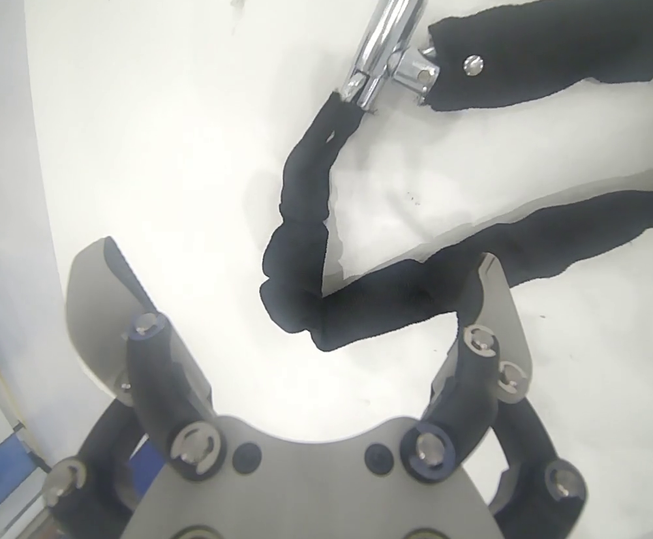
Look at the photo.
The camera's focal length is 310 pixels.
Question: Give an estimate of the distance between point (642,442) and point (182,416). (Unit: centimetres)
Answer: 26.8 cm.

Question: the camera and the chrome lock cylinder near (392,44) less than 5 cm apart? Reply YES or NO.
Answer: NO.

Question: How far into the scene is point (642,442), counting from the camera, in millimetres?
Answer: 189 mm.

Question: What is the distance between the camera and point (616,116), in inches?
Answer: 4.7 in.

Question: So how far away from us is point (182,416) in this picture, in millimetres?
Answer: 71 mm.

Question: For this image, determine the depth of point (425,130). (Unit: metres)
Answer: 0.149 m.

